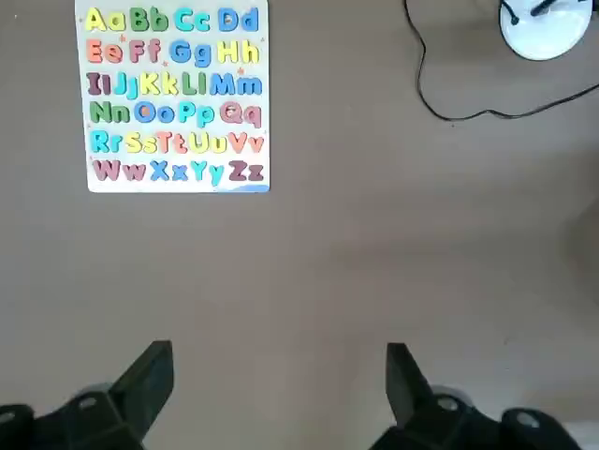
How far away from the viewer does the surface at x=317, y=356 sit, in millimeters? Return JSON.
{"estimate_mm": 651}
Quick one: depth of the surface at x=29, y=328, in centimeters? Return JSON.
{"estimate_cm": 63.5}
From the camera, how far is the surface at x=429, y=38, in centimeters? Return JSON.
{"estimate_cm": 57.3}
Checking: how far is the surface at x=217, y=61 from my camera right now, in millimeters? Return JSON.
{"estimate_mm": 570}
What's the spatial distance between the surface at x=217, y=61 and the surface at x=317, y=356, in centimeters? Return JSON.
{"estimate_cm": 52.5}
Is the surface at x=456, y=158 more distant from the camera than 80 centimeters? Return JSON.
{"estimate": false}
